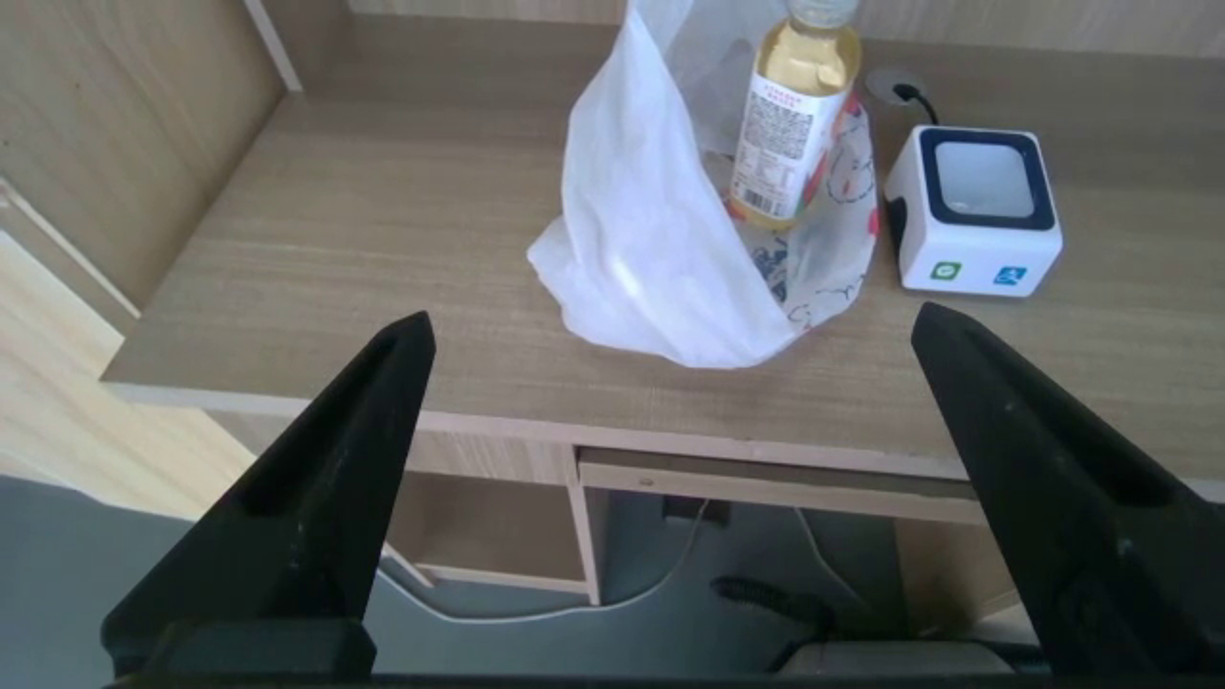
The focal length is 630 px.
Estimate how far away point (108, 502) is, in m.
1.051
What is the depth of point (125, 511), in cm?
114.9
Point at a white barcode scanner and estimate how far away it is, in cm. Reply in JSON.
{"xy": [967, 188], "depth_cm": 44.7}
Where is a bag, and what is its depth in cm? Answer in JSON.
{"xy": [682, 286], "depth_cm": 37.8}
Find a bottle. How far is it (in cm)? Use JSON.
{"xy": [806, 67], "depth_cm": 39.2}
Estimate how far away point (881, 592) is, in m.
1.034
